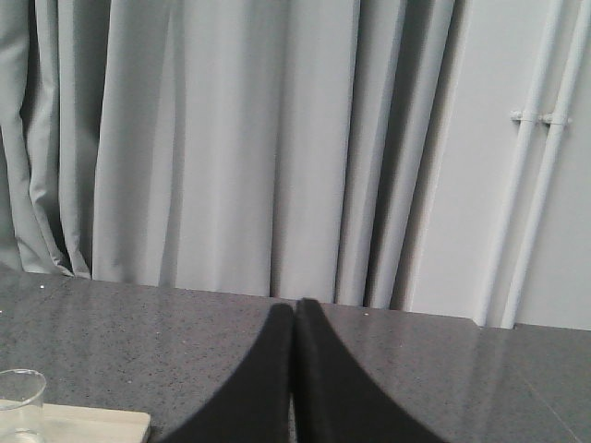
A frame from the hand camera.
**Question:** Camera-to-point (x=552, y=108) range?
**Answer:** 70.0 cm

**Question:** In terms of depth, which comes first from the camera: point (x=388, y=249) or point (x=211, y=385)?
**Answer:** point (x=211, y=385)

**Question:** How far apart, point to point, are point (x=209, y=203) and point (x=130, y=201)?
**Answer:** 12.4 cm

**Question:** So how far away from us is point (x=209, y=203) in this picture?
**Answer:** 75.2 cm

